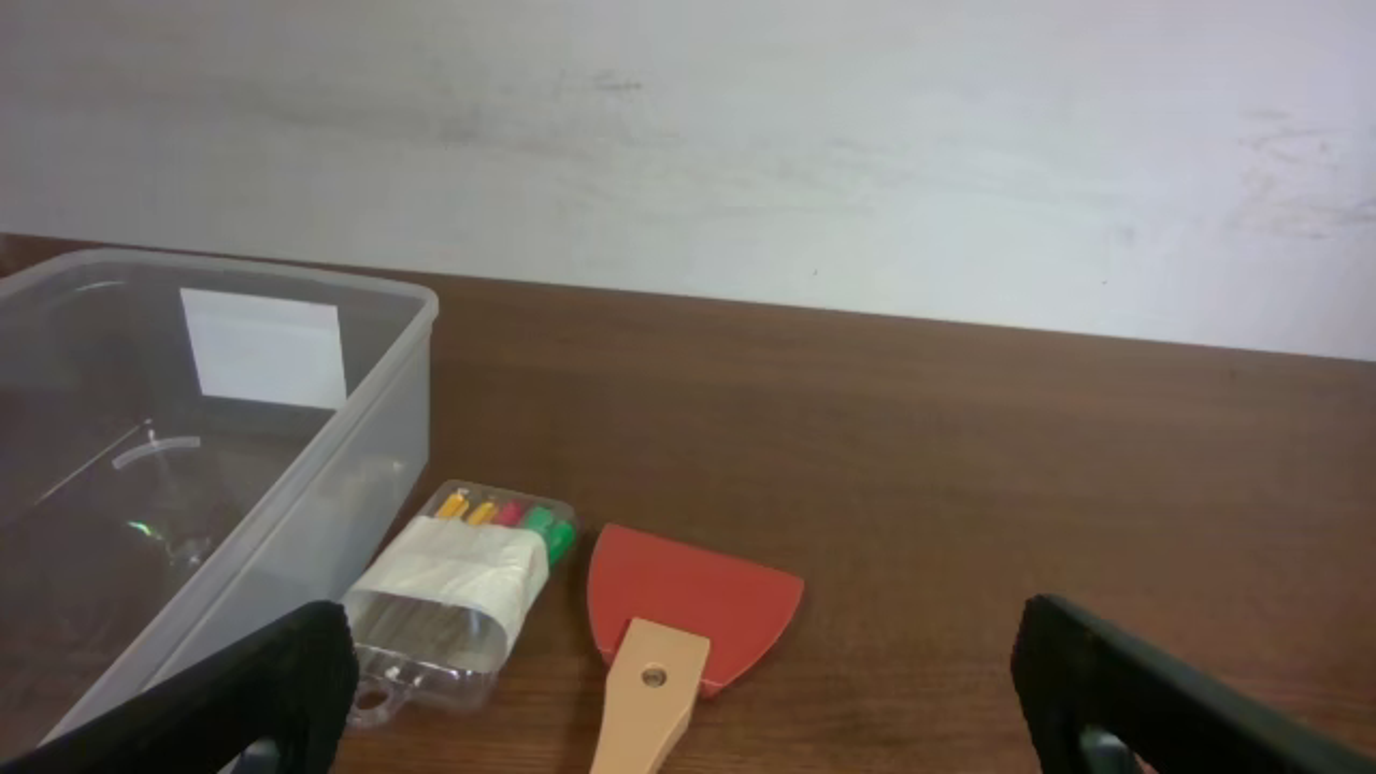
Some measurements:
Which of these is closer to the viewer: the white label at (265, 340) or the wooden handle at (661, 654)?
The wooden handle

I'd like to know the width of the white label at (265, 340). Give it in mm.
81 millimeters

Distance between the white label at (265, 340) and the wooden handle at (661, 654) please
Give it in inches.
10.4 inches

